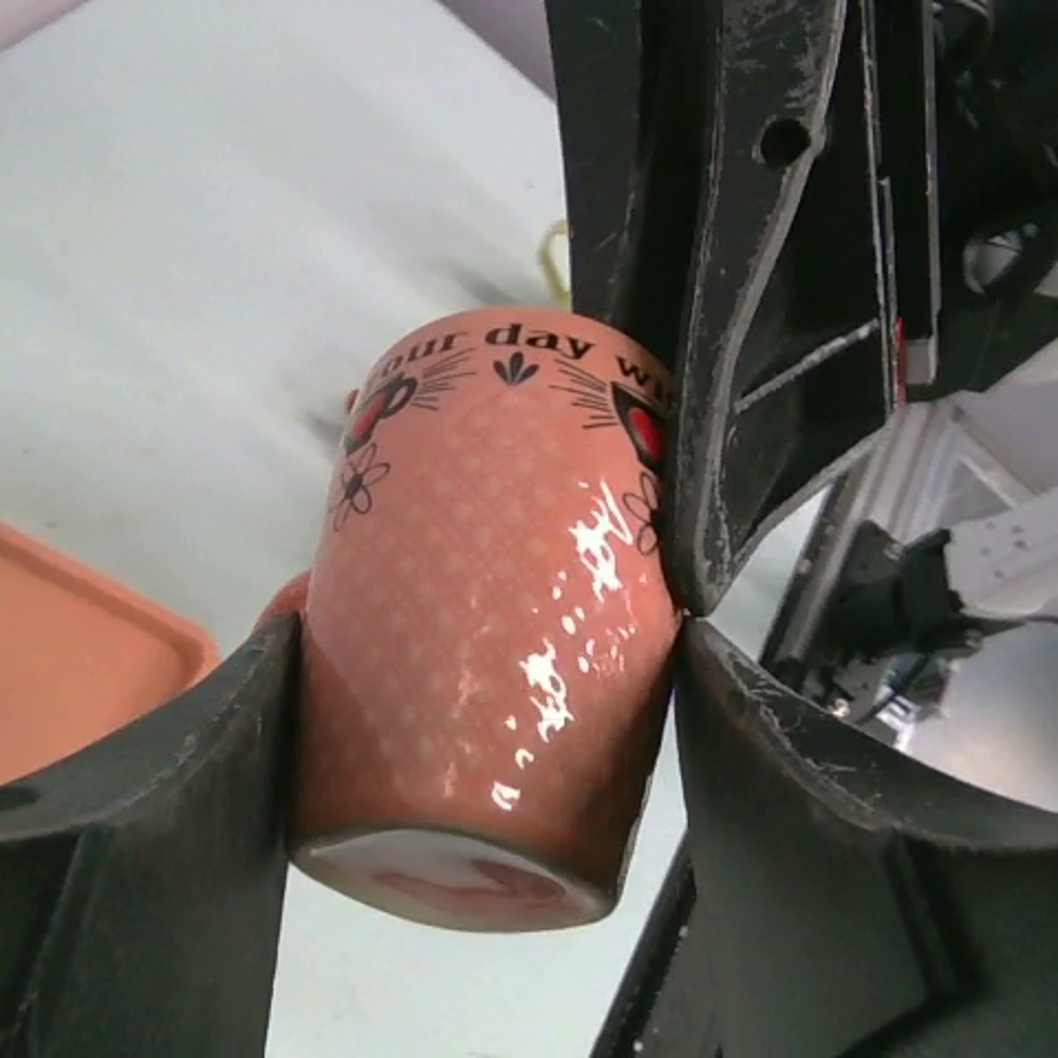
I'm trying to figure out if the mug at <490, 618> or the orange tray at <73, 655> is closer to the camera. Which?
The mug.
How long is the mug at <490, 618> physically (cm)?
Roughly 9.7cm.
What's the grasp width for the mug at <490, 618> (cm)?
Roughly 5.6cm.
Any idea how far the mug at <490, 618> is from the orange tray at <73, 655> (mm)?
Roughly 427mm.
